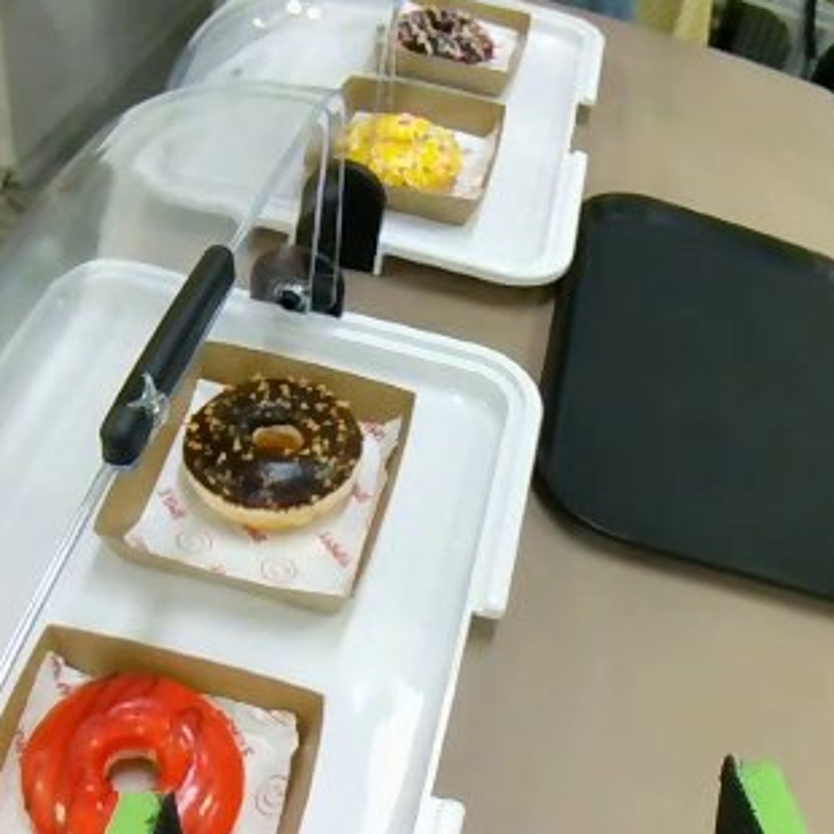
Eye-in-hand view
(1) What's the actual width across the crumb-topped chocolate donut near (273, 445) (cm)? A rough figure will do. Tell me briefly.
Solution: Around 9 cm across.
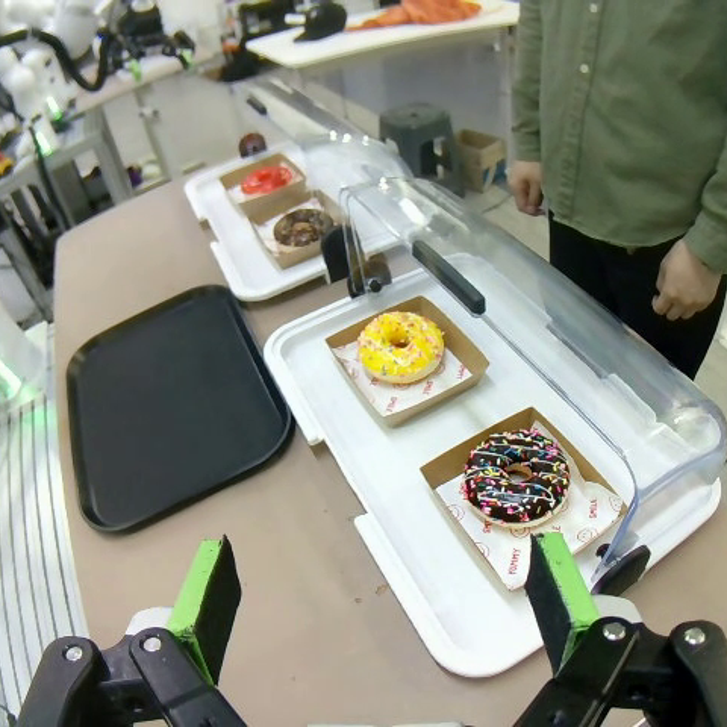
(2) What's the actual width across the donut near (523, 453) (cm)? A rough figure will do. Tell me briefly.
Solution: Around 9 cm across.
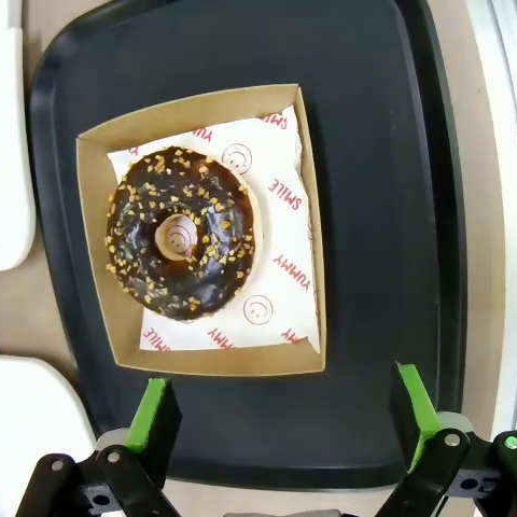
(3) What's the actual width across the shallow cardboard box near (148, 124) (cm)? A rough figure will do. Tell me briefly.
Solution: Around 13 cm across.
